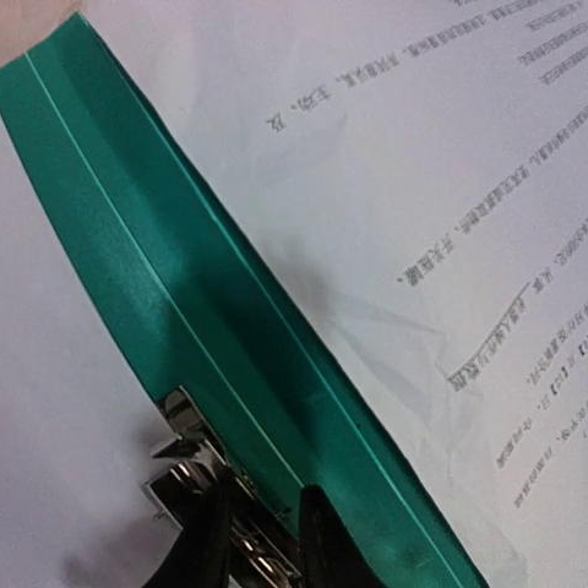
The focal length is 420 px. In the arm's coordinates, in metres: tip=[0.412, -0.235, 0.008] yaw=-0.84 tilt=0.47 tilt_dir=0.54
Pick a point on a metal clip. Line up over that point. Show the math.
Metal clip: pixel (265, 554)
Spot straight below the gripper: (260, 482)
Gap right in the picture ≈ 0.001 m
Gap up in the picture ≈ -0.023 m
Picture right, in the arm's axes = (cos(yaw), sin(yaw)) = (cos(-0.84), sin(-0.84)) = (0.667, -0.745)
Picture up, in the arm's axes = (-sin(yaw), cos(yaw)) = (0.745, 0.667)
Move = gap right × picture right + gap up × picture up = 0.001 × (0.667, -0.745) + (-0.023) × (0.745, 0.667) = (-0.016, -0.016) m
Target = tip + move = (0.412, -0.235) + (-0.016, -0.016) = (0.396, -0.251) m
Distance to move = √((-0.016)² + (-0.016)²) = 0.023 m
Lined up before moving (within 0.02 m)? 0.023 ≥ 0.02, so no
